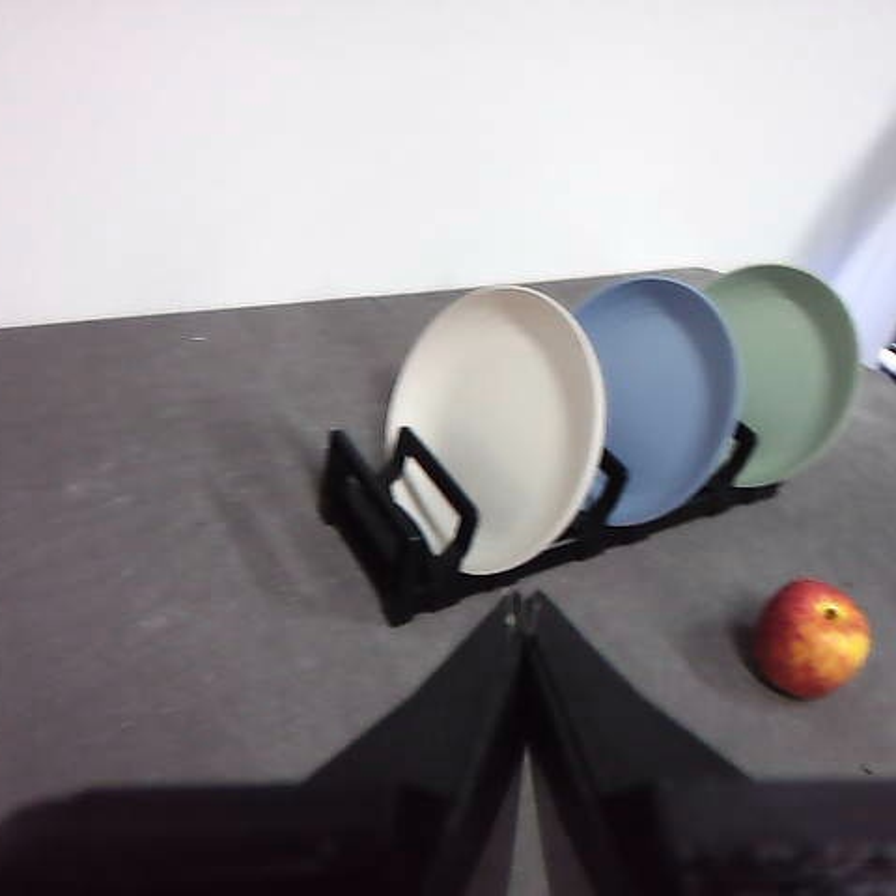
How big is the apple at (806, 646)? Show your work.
Physical size ~ 7.9 cm
Edges: (780, 687), (843, 592)
Size in the image = sqrt((843 - 780)**2 + (687 - 592)**2) = 114 px
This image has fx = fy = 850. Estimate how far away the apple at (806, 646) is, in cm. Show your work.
Depth = focal length * physical size / size in the image = 850 * 7.9 / 114 = 58.9 cm
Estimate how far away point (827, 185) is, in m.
1.25
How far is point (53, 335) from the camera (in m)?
0.72
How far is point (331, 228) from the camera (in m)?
0.84
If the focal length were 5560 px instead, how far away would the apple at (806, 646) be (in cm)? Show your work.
Depth = focal length * physical size / size in the image = 5560 * 7.9 / 114 = 385.3 cm
